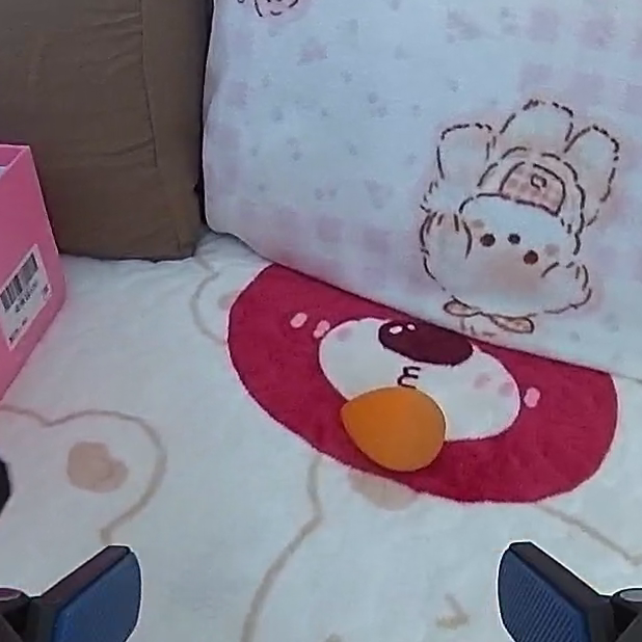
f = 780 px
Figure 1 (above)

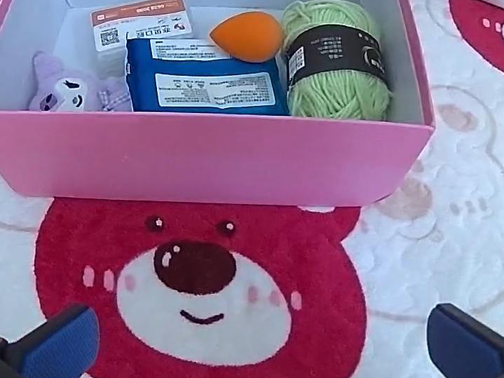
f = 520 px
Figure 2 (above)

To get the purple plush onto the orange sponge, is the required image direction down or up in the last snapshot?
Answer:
up
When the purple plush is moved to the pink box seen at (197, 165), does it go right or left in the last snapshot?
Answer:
right
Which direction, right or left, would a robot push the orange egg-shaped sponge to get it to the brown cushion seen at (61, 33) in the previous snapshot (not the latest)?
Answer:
left
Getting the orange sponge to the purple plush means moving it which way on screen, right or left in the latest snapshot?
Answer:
left
